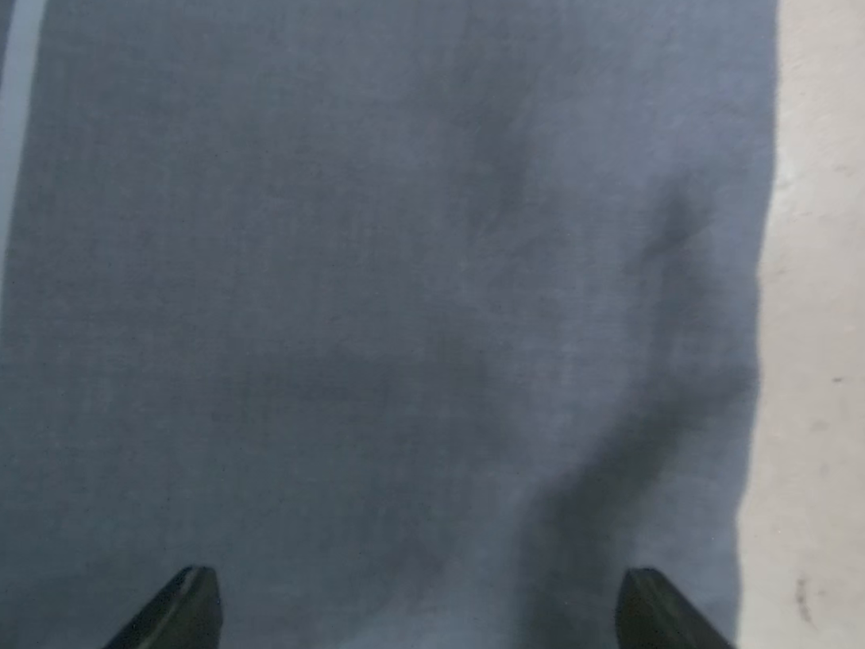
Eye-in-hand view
* **the grey cloth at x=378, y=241 offset from gripper (L/R) (mm; positive means right):** -12
* **tool-frame up/down offset to the grey cloth (mm; positive means up):** 44
* **jaw tips to the grey cloth forward along the tool axis (mm):** 49
